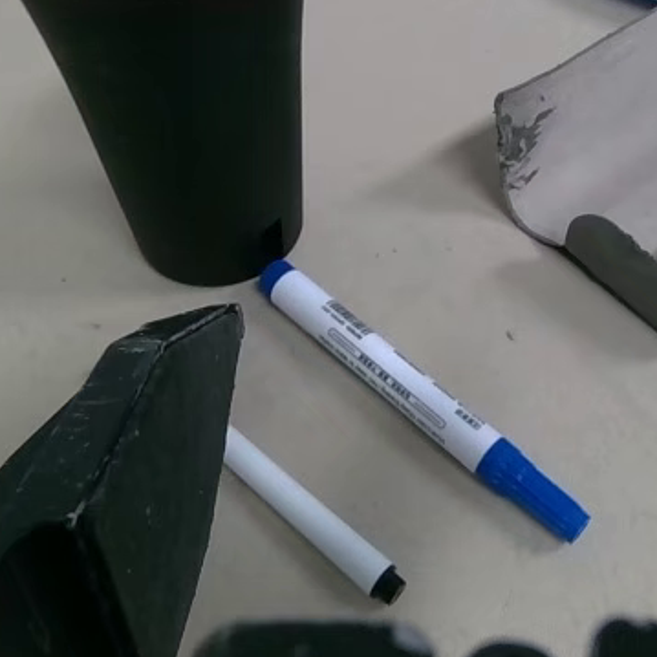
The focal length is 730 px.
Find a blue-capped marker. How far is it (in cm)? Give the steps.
Position in the image: (365, 352)
Edges: (264, 271), (581, 531)
Size in the image = √((581 - 264)² + (531 - 271)²) = 410 px
Physical size ≈ 12.1 cm
Depth = focal length × physical size / size in the image = 730 × 12.1 / 410 = 21.5 cm
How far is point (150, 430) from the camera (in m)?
0.071
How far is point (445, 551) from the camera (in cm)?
18.5
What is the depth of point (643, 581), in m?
0.183
